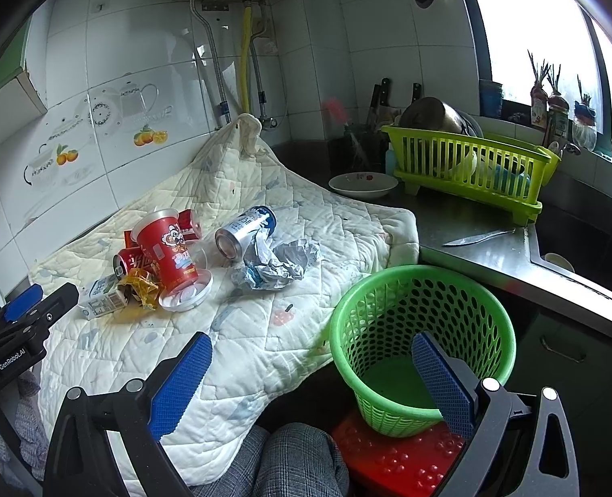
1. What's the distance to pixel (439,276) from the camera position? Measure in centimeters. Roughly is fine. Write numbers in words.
Thirty-eight centimetres.
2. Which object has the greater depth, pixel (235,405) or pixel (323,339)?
Pixel (323,339).
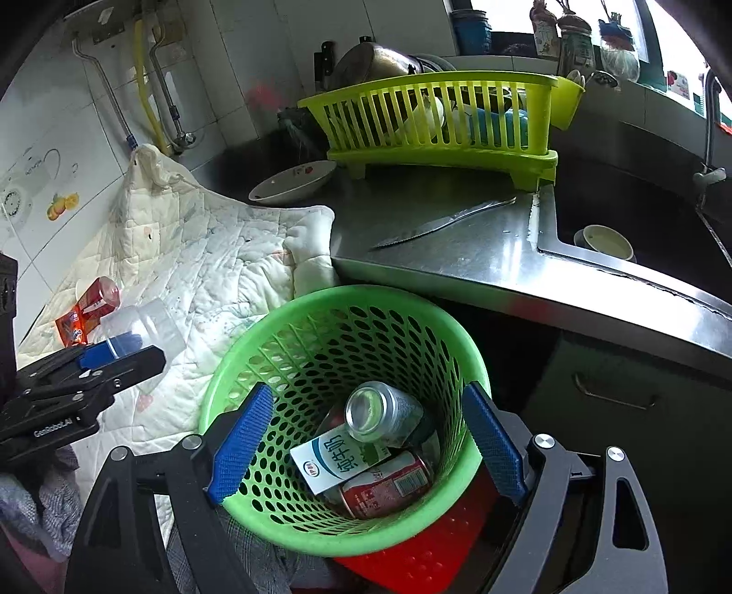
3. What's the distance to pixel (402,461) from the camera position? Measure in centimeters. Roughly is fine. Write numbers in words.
Thirty centimetres.
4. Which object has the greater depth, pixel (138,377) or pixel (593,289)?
Pixel (593,289).
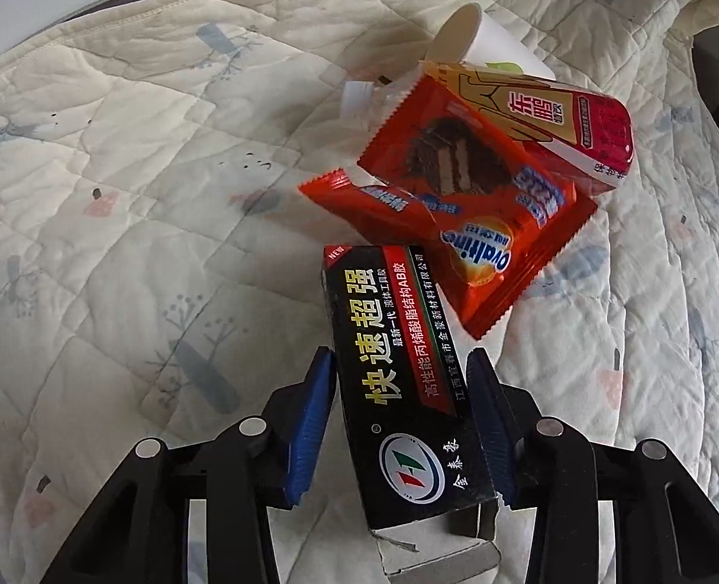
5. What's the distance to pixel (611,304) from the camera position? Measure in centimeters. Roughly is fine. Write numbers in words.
Eighteen centimetres.
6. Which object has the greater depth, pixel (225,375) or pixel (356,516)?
Pixel (225,375).
